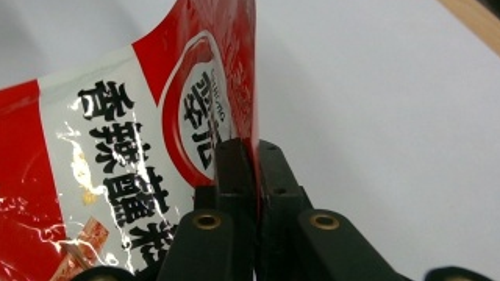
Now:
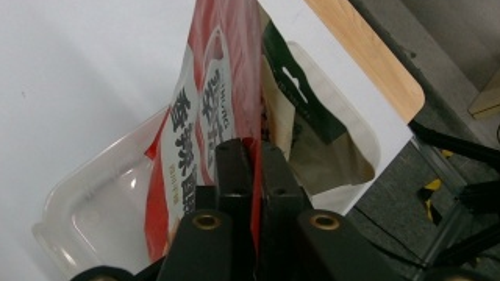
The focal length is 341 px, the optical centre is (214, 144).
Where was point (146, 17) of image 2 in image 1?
[433, 234]
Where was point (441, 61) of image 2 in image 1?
out of view
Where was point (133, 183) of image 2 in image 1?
out of view
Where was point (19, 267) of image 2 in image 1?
out of view
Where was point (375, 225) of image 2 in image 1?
out of view
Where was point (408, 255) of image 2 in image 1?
out of view
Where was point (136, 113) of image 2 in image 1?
out of view
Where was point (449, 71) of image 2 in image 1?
out of view
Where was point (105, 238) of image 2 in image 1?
out of view
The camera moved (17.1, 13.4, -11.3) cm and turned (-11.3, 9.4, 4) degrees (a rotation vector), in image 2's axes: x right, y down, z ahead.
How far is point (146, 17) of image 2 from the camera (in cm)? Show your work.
In image 1: (433, 234)
Lens distortion: small
With the camera's turn undone = (433, 234) rotated by (11.3, -9.4, -4) degrees = (359, 148)
Disparity in x = 359 - 146 = 213 px
Pixels from centre = 359 - 214 = 145 px
Depth = (focal length * move right - pixels from centre * move ahead) / disparity = (341 * 17.1 - 145 * (-11.3)) / 213 = (5831.1 - (-1638.5)) / 213 = 7469.6 / 213 = 35.1 cm
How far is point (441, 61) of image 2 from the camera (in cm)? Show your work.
In image 1: out of view, so can't triangulate
Depth: about 140.5 cm
